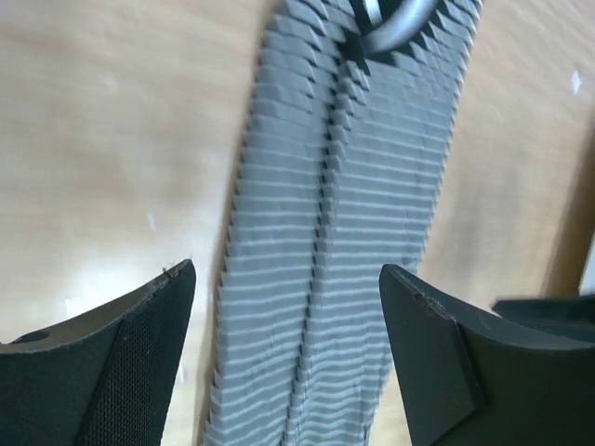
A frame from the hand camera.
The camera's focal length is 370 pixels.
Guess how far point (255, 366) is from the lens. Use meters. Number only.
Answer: 0.251
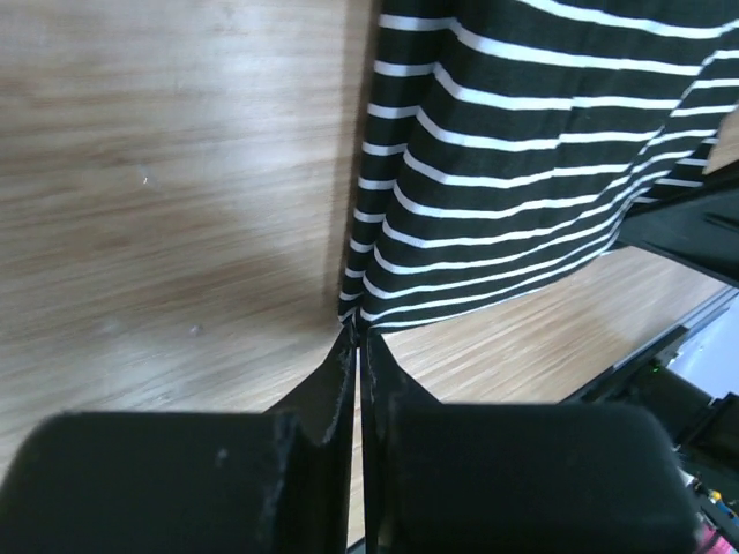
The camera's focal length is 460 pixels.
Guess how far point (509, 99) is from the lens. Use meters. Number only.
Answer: 0.115
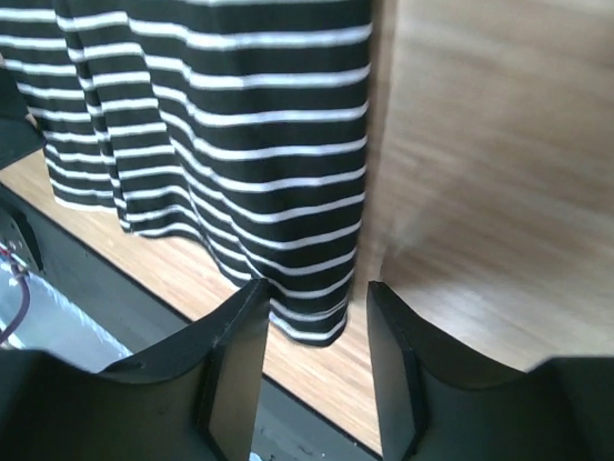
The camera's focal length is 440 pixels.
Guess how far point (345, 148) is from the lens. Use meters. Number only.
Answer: 0.119
